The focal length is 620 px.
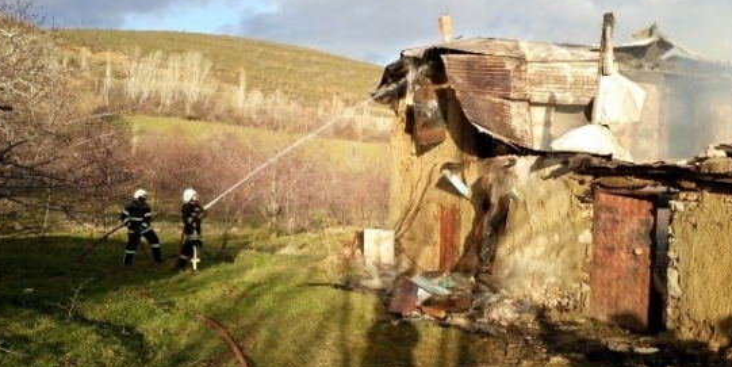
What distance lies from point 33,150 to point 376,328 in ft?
34.9

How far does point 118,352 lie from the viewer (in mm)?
8033

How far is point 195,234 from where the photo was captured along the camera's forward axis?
14.6 m

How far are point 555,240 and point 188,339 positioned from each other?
648 cm

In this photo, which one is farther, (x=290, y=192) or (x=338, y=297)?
(x=290, y=192)

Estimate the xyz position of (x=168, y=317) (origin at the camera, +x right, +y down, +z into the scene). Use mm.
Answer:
(-3204, 2172, 9994)

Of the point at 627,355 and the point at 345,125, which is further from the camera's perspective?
the point at 345,125

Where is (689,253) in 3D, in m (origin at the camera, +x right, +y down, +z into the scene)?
(4.65, 1.01, 8.88)

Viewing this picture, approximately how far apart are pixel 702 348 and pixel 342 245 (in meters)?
9.79

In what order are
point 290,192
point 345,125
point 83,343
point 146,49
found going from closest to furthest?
1. point 83,343
2. point 290,192
3. point 345,125
4. point 146,49

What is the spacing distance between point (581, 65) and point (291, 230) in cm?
1847

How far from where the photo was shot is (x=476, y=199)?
13051mm

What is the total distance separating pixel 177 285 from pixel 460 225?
6203mm

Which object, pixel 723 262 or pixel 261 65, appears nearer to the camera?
pixel 723 262

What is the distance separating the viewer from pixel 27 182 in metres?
13.3

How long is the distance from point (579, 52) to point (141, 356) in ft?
36.5

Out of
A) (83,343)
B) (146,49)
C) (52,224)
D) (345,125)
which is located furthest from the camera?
(146,49)

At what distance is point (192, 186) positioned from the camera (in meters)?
33.1

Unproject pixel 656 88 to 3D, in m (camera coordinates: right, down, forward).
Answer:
(7.00, -2.28, 14.81)

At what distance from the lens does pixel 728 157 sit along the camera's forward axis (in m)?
8.20

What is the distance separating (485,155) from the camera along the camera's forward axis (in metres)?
13.7

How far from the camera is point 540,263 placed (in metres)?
11.3

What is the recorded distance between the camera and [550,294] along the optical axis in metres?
11.1
